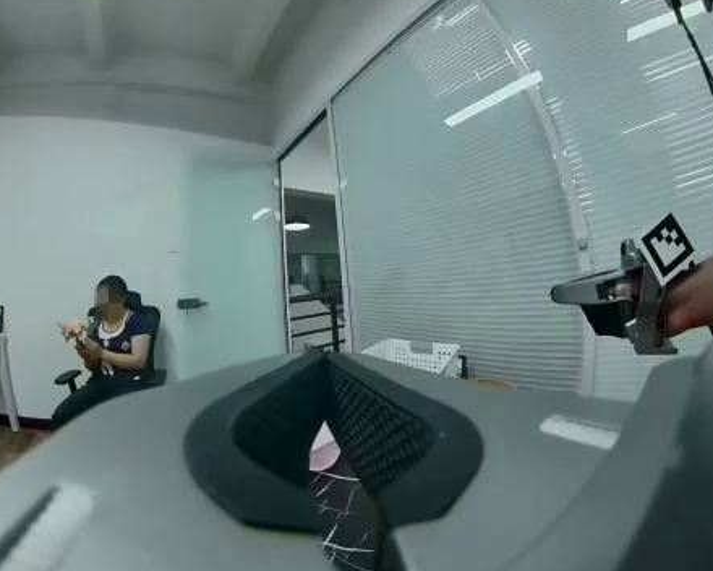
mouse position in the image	no mouse visible
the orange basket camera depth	not in the image
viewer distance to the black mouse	not found
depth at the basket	2.9 ft
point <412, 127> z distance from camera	3.3 ft
